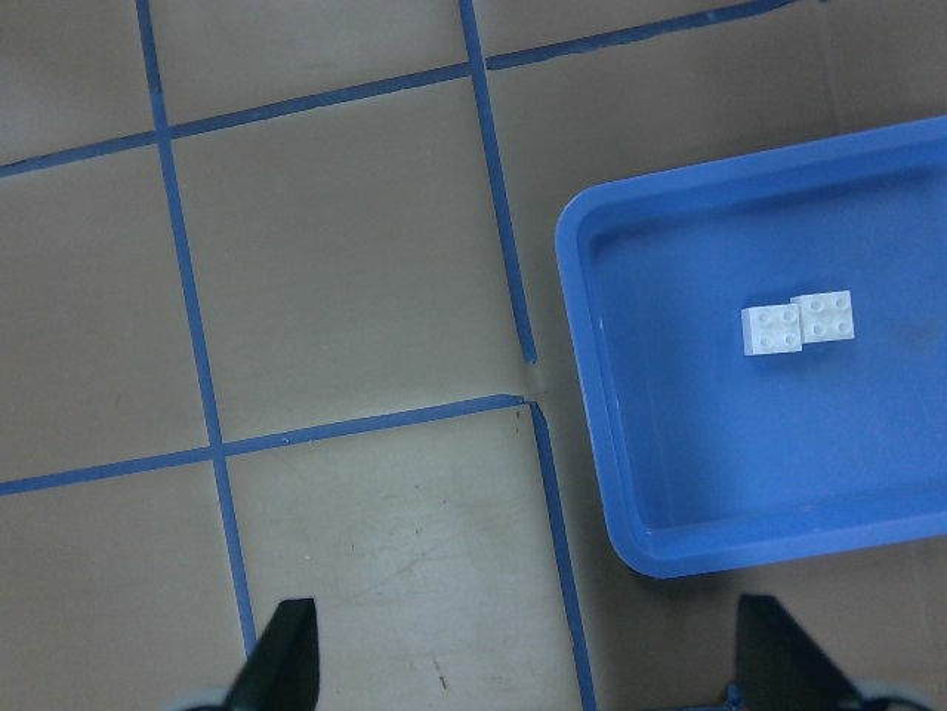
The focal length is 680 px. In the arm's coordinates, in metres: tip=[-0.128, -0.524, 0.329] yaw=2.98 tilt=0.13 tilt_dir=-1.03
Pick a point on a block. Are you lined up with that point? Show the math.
Block: pixel (771, 326)
Where the gripper would land: (536, 435)
Error right in the image ≈ 0.159 m
Error up in the image ≈ 0.076 m
Image right, in the arm's axes = (cos(yaw), sin(yaw)) = (cos(2.98), sin(2.98)) = (-0.987, 0.161)
Image up, in the arm's axes = (-sin(yaw), cos(yaw)) = (-0.161, -0.987)
Move = error right · image right + error up · image up = 0.159 · (-0.987, 0.161) + 0.076 · (-0.161, -0.987) = (-0.169, -0.049) m
New position = tip + move = (-0.128, -0.524) + (-0.169, -0.049) = (-0.297, -0.573) m
Length of the move = √((-0.169)² + (-0.049)²) = 0.176 m
Lined up (within 0.02 m)? 0.176 ≥ 0.02, so no
